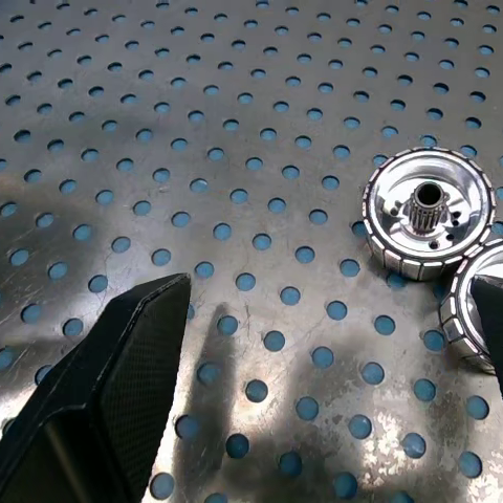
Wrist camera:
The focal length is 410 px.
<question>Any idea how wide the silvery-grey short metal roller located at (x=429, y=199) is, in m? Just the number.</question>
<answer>0.044</answer>
